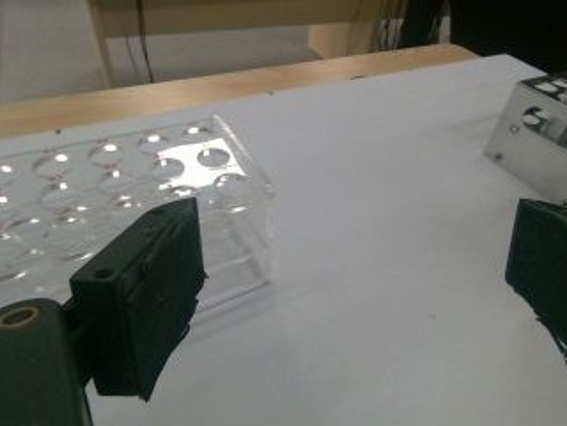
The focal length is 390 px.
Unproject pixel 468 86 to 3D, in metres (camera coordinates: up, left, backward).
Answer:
(0.159, -0.232, -0.463)

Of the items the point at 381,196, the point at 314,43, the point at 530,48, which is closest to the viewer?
the point at 381,196

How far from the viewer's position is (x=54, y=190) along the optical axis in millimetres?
182

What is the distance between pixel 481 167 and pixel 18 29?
2.638 meters

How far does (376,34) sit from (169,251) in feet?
6.277

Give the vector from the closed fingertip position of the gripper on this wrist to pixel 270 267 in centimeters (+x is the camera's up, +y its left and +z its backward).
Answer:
(-3.0, 2.6, -11.8)

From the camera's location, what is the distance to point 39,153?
0.659 ft

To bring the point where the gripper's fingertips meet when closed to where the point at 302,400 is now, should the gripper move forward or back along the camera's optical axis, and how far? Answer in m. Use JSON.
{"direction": "forward", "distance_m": 0.077}

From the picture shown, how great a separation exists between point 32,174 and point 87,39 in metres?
2.359

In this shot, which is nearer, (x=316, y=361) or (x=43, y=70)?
(x=316, y=361)

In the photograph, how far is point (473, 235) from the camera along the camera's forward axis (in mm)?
275

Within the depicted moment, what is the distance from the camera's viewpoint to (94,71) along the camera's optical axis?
6.188ft

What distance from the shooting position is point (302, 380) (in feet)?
0.637

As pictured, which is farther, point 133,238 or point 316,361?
point 316,361

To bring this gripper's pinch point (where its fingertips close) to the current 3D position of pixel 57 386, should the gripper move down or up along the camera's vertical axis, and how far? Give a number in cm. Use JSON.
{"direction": "down", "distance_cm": 1.9}

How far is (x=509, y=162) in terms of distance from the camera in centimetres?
33.2

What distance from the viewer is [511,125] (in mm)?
320

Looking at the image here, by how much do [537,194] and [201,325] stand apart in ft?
0.964

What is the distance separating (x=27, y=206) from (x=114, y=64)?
1532mm

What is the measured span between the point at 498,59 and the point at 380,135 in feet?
1.042

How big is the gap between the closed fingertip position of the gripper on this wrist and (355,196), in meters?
0.194

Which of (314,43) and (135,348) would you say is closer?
(135,348)

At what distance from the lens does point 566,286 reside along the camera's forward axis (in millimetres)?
76

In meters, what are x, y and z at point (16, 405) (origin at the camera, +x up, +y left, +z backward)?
(-0.022, 0.031, -0.047)

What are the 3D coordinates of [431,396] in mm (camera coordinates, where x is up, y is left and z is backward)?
(-94, -76, -190)

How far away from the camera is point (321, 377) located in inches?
7.71

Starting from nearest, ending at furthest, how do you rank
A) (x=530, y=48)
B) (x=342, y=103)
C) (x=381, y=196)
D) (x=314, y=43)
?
(x=381, y=196)
(x=342, y=103)
(x=530, y=48)
(x=314, y=43)
